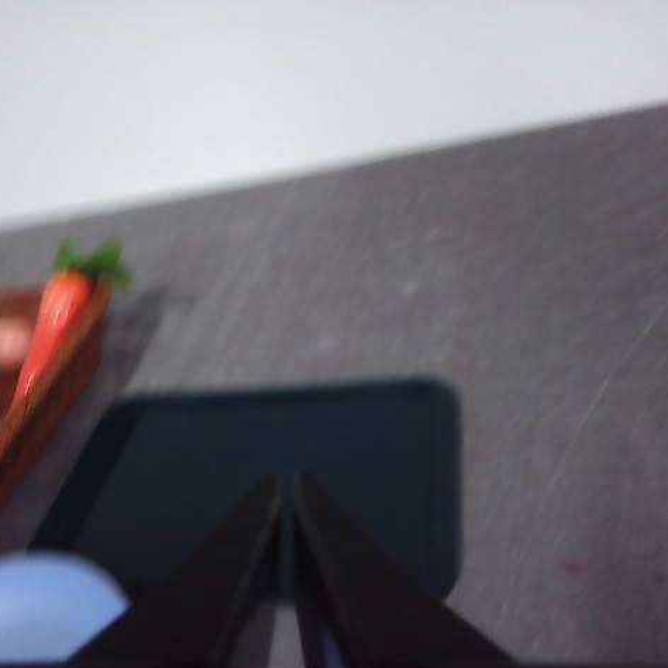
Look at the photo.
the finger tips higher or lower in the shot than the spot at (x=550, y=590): Higher
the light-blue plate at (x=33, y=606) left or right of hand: Left
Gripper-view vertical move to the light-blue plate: Down
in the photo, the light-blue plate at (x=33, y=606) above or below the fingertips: Below
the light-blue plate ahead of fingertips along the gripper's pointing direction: 187 millimetres
